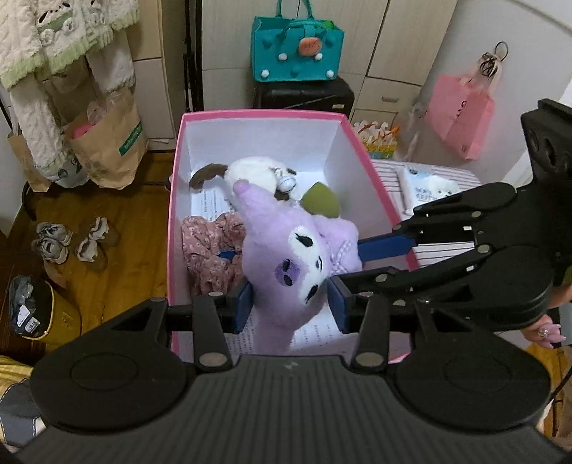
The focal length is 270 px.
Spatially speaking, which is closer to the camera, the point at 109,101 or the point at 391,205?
the point at 391,205

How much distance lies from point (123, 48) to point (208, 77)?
0.395 m

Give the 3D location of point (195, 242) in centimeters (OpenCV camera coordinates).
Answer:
(-9.0, 2.2, 24.7)

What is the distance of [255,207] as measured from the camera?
14.7 cm

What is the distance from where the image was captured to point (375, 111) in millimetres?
1226

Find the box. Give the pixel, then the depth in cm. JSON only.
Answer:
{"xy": [172, 199], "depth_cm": 21.1}

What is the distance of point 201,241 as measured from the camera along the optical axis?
255mm

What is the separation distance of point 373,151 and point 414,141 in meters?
0.226

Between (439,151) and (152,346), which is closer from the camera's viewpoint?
(152,346)

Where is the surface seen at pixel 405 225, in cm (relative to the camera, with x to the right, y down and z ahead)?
(8.7, 0.4, 18.5)

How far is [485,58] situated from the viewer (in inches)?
25.89

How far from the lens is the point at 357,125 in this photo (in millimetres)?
1277

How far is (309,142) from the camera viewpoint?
35.6 cm

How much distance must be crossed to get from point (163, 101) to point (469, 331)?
1.311 metres

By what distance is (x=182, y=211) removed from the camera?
260 mm

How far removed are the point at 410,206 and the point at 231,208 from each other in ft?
0.882

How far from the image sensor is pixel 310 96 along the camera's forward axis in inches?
33.34

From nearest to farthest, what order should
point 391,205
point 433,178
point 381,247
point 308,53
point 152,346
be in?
point 152,346 → point 381,247 → point 391,205 → point 433,178 → point 308,53
